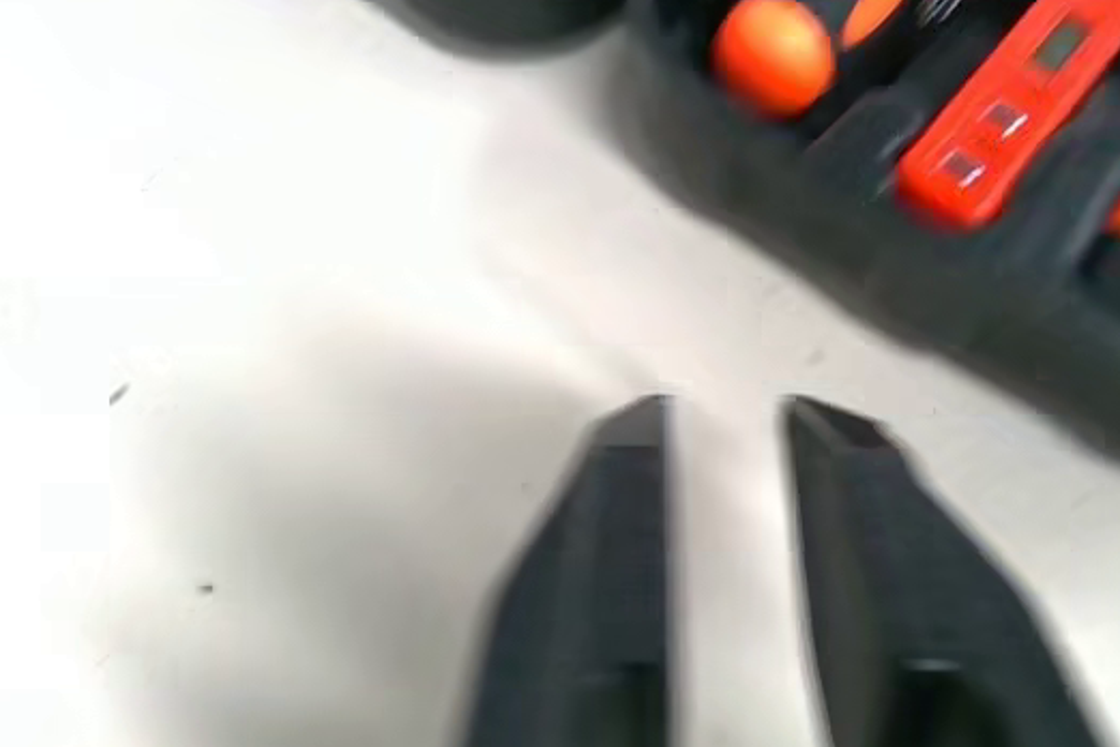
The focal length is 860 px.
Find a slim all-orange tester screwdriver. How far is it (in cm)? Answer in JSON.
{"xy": [966, 164], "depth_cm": 12.9}
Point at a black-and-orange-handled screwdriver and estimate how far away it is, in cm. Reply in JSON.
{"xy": [818, 20], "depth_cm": 14.0}
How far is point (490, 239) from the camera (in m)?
0.144
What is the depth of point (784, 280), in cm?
14.2
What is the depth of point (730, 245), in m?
0.145
